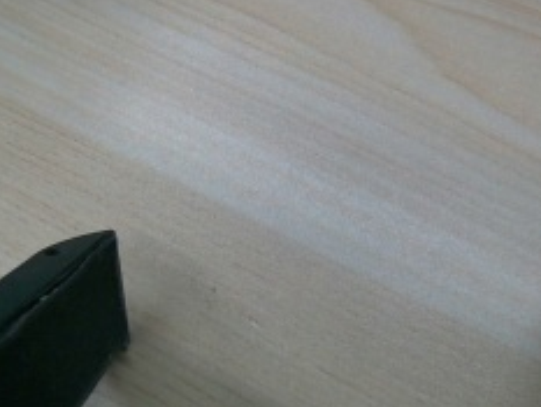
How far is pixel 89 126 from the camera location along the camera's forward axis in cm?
13.6

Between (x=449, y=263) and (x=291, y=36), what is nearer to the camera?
(x=449, y=263)

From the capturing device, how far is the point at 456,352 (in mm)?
102

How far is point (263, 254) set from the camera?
116 mm

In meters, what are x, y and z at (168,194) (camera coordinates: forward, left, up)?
(0.126, 0.024, 0.002)

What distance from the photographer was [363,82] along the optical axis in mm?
133

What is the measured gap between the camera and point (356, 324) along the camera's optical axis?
107 millimetres

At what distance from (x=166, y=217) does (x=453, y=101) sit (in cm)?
7.8

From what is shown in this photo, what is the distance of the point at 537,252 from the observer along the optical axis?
0.11 meters

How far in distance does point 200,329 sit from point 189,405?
0.02 metres

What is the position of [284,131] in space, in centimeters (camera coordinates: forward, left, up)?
(12.9, -0.4, 1.8)

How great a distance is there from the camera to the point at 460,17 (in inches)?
5.46

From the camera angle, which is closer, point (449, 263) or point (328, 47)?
point (449, 263)

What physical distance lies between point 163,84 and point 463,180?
82mm

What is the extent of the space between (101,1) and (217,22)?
0.04 metres

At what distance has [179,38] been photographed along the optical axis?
145mm

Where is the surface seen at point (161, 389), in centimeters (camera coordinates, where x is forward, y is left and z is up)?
(10.7, 2.2, -3.9)

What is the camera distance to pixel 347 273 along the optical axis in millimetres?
112

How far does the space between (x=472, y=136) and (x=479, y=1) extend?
0.05m

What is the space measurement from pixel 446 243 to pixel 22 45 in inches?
5.02
